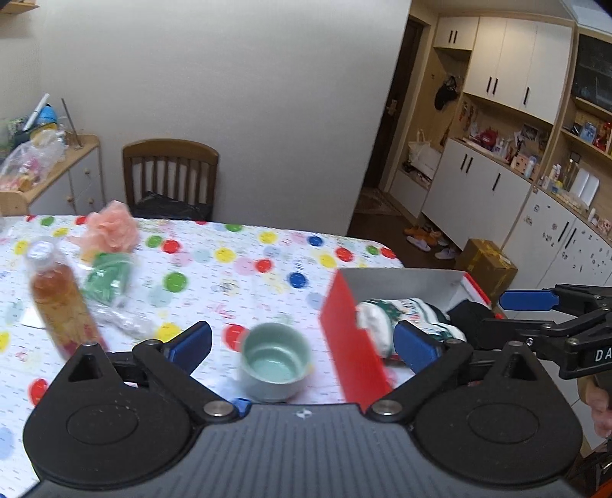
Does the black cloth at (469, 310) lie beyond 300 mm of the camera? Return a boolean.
true
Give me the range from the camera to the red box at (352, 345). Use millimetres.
344 mm or so.
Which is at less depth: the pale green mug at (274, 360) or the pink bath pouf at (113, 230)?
Closer: the pale green mug
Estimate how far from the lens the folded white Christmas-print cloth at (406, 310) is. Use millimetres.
It's 417 mm away.
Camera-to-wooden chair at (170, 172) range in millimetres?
Around 1135 mm.
